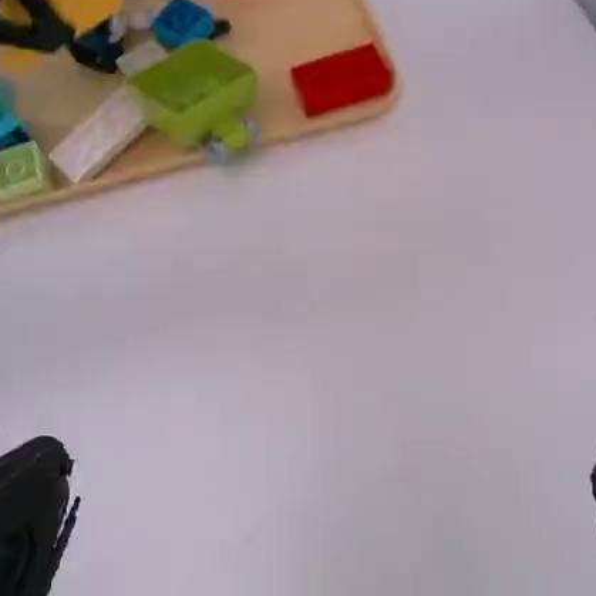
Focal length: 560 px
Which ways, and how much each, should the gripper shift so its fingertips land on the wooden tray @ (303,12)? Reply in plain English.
The move is 2.5cm left, 5.8cm up and 41.5cm forward.

